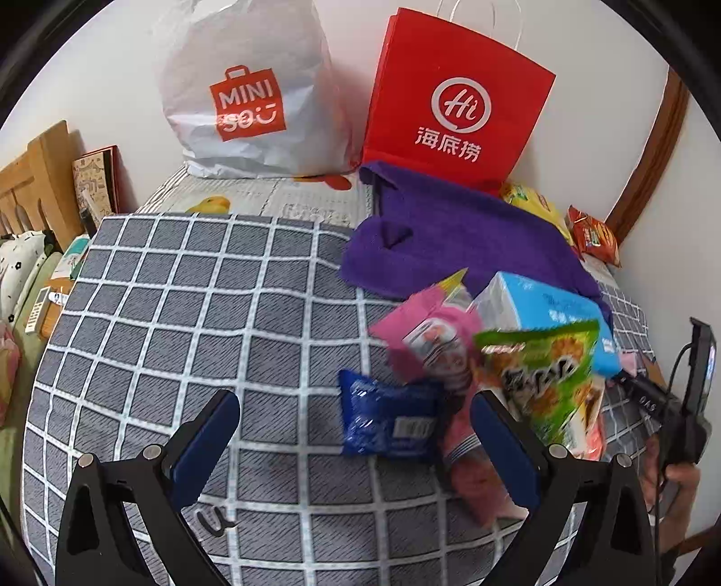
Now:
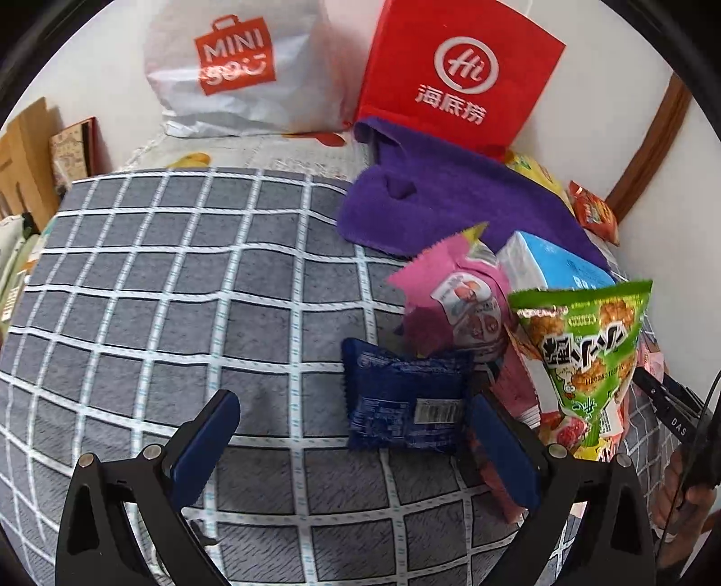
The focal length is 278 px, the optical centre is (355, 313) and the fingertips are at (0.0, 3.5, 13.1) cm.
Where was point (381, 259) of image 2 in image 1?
[377, 301]
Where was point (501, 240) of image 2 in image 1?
[487, 279]
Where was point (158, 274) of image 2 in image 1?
[189, 310]
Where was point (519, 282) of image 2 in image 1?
[497, 319]
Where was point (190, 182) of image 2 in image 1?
[213, 228]
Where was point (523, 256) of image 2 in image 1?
[501, 295]
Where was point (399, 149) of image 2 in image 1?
[399, 192]
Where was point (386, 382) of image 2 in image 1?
[372, 404]
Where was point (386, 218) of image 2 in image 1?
[381, 265]
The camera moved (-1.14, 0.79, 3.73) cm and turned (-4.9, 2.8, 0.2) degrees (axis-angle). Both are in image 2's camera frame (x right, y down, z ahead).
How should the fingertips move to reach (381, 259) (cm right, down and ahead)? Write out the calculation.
Match in image 1: (377, 301)
Lens distortion: small
Corrected for the turn = (377, 301) rotated by (4.9, -2.8, -0.2) degrees = (363, 277)
Shift in x = 363 - 381 = -18 px
Pixels from centre = 363 - 355 = 8 px
Depth = (focal length * move right - pixels from centre * move ahead) / shift = (278 * (-1.14) - 8 * 3.73) / (-18) = (-316.92 - 29.84) / (-18) = -346.76 / (-18) = 19.3 cm
Right of the camera = (x - centre x) * depth / focal length = (381 - 355) * 19.3 / 278 = 1.8 cm
Down from the camera = (y - centre y) * depth / focal length = (259 - 313) * 19.3 / 278 = -3.7 cm
From the fingertips = (right, down, depth) - fingertips = (1.8, -3.7, 19.3) - (0.0, 3.5, 13.1) = (1.8, -7.2, 6.2) cm
Would the fingertips close on that exact spot? no
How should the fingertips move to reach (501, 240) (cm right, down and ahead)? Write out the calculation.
Match in image 1: (487, 279)
Lens distortion: too large to triangulate
Depth ~ 19.4 cm
Right of the camera ~ 11.6 cm
Down from the camera ~ -5.7 cm
From the fingertips = (right, down, depth) - fingertips = (11.6, -5.7, 19.4) - (0.0, 3.5, 13.1) = (11.6, -9.2, 6.3) cm
Would the fingertips close on that exact spot? no
